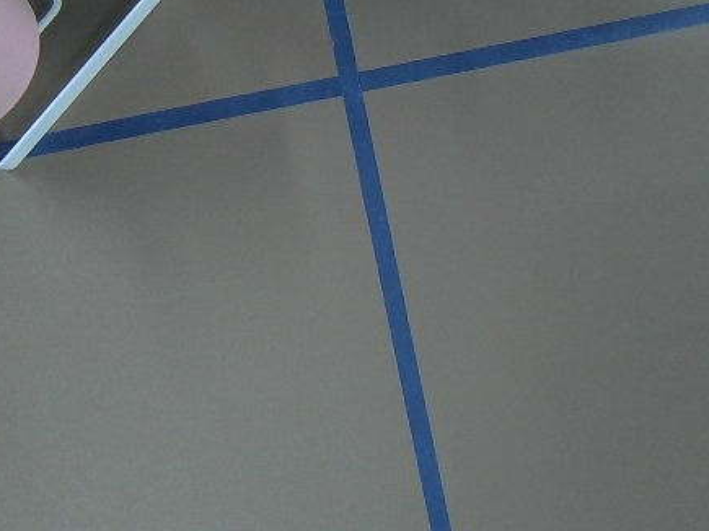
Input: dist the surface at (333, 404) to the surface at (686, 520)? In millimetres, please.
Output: 185
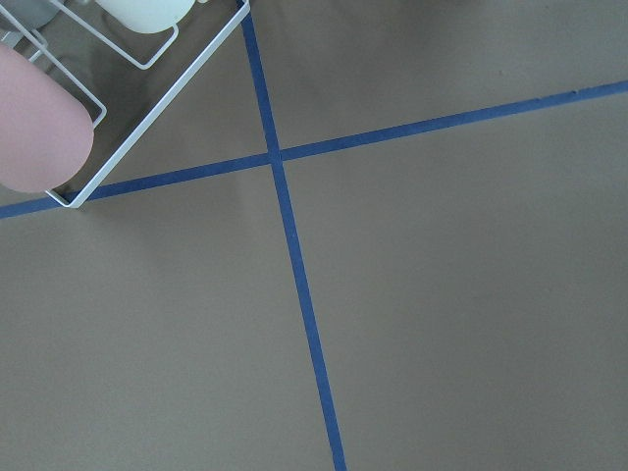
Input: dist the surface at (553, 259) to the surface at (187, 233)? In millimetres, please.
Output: 310
